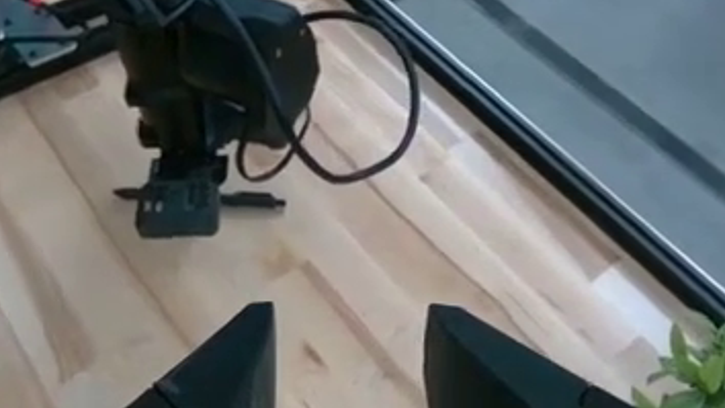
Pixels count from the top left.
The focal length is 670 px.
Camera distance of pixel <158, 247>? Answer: I'd estimate 52.6cm.
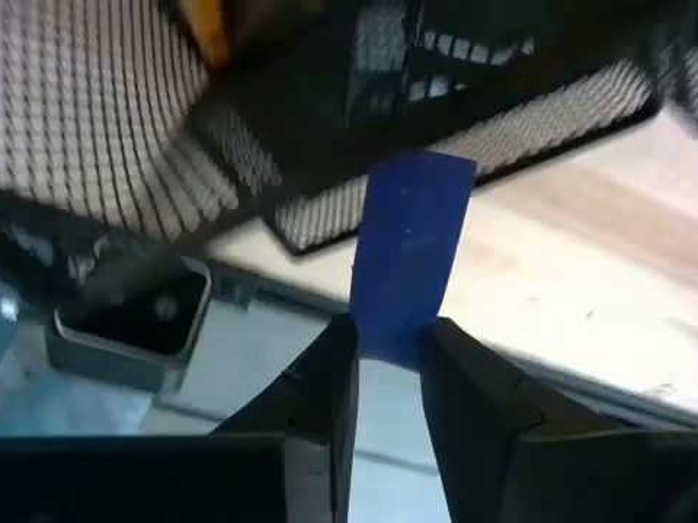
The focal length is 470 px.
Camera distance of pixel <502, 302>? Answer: I'd estimate 20.9cm.
